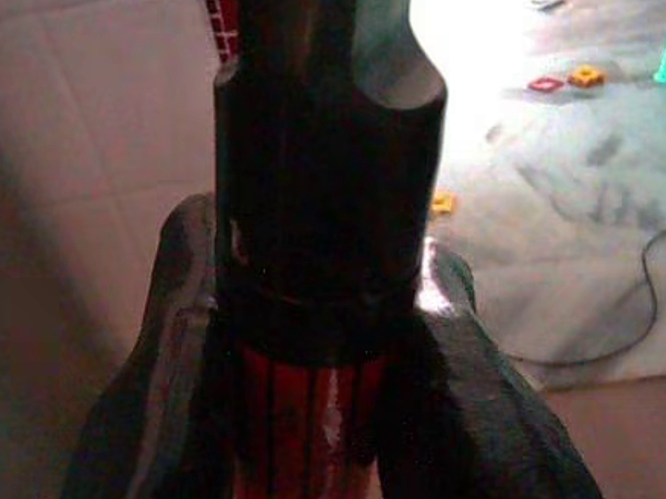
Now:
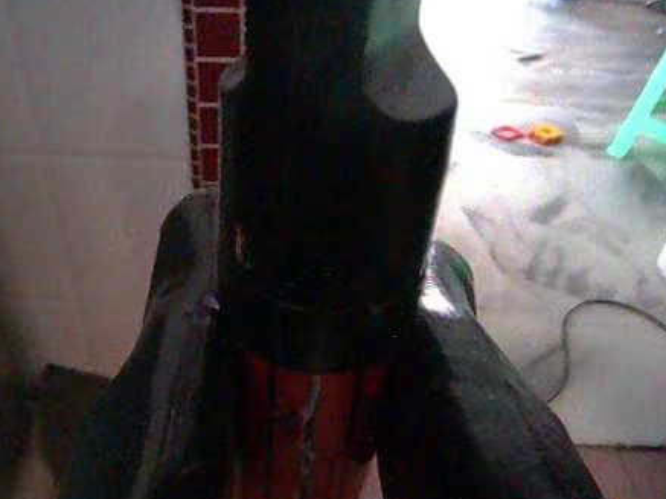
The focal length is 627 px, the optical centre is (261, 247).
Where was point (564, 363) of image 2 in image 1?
[652, 297]
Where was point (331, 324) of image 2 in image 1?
on the gripper
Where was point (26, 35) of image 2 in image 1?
[82, 92]
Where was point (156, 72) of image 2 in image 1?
[201, 99]
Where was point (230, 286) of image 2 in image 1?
on the gripper
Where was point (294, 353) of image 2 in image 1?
on the gripper
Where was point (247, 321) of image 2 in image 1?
on the gripper
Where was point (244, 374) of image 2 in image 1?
on the gripper
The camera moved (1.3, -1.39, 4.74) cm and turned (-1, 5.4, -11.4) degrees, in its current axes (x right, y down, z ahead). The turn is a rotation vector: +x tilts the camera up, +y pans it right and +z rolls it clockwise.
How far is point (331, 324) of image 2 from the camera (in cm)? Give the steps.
Same point in image 1: it moves with the camera, so can't triangulate
Estimated depth: about 6.6 cm
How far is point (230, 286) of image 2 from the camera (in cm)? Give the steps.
Same point in image 1: it moves with the camera, so can't triangulate
Estimated depth: about 6.9 cm
